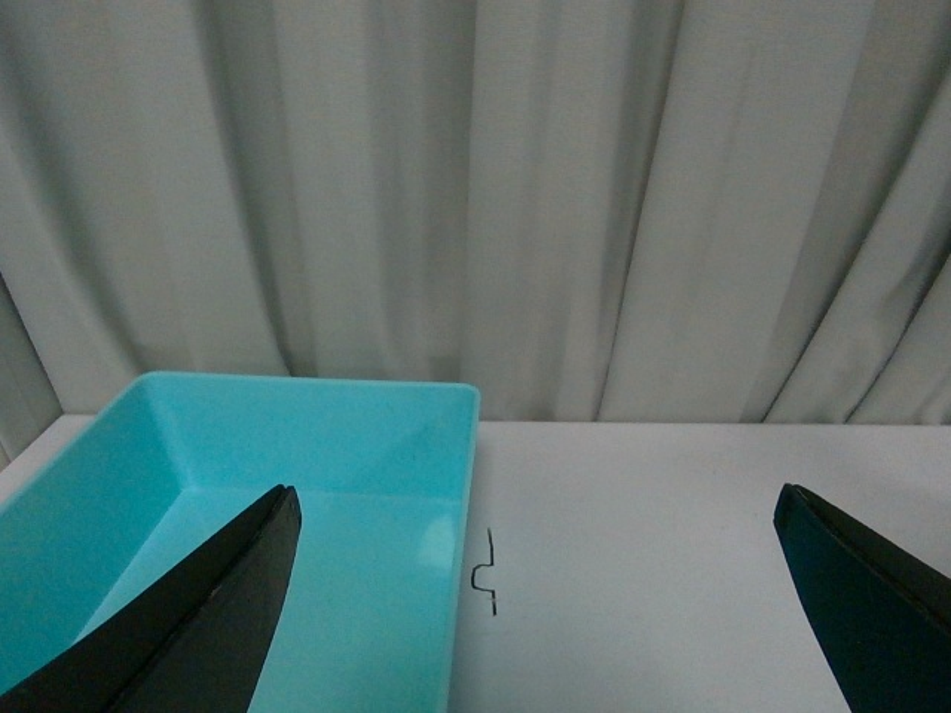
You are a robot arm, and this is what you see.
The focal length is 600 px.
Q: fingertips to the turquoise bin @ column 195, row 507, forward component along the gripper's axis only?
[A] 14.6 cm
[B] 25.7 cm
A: B
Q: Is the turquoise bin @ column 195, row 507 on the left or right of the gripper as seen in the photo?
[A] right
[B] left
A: B
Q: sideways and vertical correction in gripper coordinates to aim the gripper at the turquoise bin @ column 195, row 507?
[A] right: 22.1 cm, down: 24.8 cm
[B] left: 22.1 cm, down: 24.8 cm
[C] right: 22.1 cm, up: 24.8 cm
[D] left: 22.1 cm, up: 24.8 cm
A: B
